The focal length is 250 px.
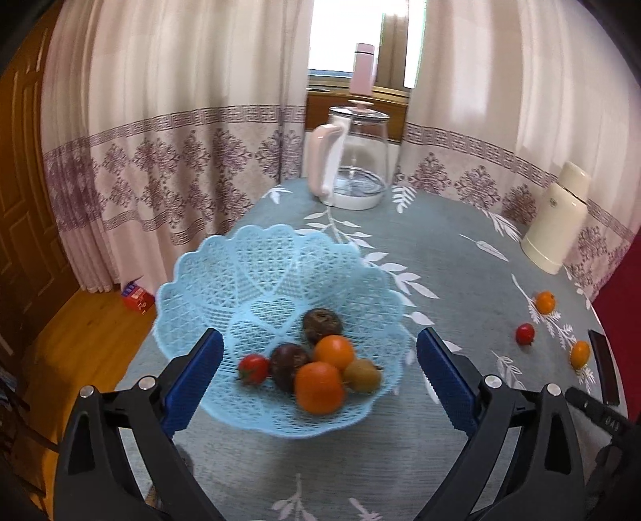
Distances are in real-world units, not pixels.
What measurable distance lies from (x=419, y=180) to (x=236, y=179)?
507 mm

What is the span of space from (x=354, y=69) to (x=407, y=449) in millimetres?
754

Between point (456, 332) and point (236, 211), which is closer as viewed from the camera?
point (456, 332)

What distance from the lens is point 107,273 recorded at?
3.413ft

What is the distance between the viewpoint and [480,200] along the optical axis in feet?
1.871

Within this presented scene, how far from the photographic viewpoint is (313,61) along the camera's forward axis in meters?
0.610

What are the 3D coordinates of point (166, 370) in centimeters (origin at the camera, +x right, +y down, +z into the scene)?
(-5.6, 4.0, 7.2)

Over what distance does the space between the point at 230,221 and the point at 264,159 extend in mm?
249

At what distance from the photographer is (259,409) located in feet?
0.503

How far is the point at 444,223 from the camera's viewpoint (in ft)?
1.482

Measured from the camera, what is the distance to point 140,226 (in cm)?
88.2

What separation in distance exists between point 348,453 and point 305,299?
0.548 feet

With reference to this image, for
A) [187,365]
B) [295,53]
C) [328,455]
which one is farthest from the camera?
[295,53]

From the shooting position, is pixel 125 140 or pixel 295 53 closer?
pixel 295 53

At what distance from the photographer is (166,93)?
18.83 inches

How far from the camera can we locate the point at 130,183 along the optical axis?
76.1 cm

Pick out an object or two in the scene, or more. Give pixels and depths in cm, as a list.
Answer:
- pink handle [318, 159]: 37.8 cm
- blue-clothed table [461, 248]: 38.7 cm

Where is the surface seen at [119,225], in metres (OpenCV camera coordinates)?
(-0.919, -0.172, 0.854)
